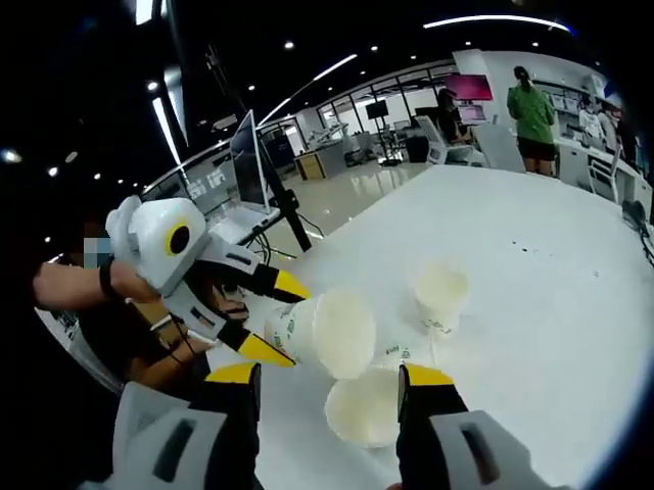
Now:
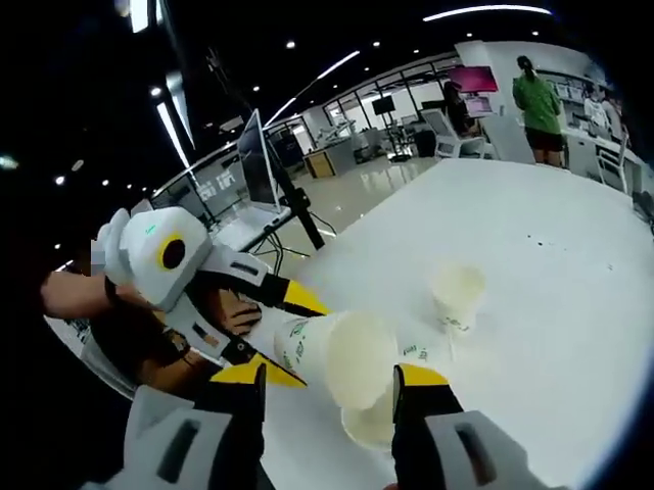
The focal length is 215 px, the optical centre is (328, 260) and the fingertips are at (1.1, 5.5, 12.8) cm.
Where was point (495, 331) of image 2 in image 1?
[478, 332]
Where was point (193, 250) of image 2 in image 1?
[195, 239]
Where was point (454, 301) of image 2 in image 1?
[437, 303]
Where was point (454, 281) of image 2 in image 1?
[438, 283]
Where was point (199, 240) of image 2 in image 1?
[201, 230]
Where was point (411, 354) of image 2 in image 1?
[394, 354]
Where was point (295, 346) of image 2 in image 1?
[286, 325]
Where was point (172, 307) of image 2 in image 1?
[170, 293]
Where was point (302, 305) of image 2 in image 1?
[291, 292]
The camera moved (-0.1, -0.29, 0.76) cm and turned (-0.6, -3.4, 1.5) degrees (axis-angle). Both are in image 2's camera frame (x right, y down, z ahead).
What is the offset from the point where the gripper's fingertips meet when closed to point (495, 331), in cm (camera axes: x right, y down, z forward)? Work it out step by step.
Same point in image 1: (478, 332)
Lens distortion: too large to triangulate
Depth by eye ≈ 21.9 cm
Right of the camera ≈ 22.9 cm
Down from the camera ≈ 9.7 cm
From the fingertips = (right, down, depth) - fingertips = (22.9, 9.7, 21.9) - (1.1, 5.5, 12.8) = (21.8, 4.2, 9.1) cm
Would closing now pinch that exact spot? no
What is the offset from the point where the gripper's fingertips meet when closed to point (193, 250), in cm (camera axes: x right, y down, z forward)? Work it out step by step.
Same point in image 1: (195, 239)
Lens distortion: too large to triangulate
Depth by eye ≈ 14.1 cm
Right of the camera ≈ -10.3 cm
Down from the camera ≈ -0.8 cm
From the fingertips = (right, down, depth) - fingertips = (-10.3, -0.8, 14.1) - (1.1, 5.5, 12.8) = (-11.4, -6.3, 1.3) cm
Would closing now pinch that exact spot? no
